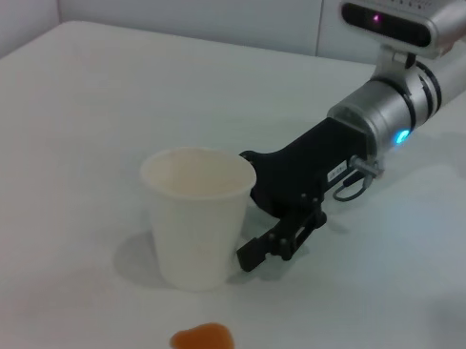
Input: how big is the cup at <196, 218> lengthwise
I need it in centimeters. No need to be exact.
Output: I'd guess 10cm.
